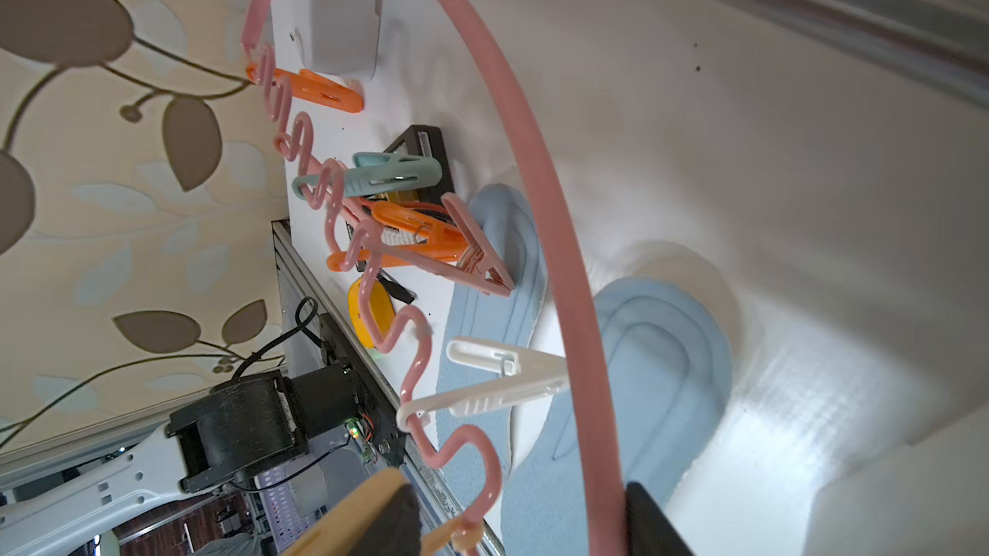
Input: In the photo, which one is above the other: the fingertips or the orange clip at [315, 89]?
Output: The orange clip at [315, 89]
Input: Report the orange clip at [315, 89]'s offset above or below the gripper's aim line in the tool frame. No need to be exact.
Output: 9 centimeters up
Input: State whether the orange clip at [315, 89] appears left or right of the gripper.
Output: Left
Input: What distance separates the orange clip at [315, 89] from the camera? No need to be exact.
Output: About 27 centimeters
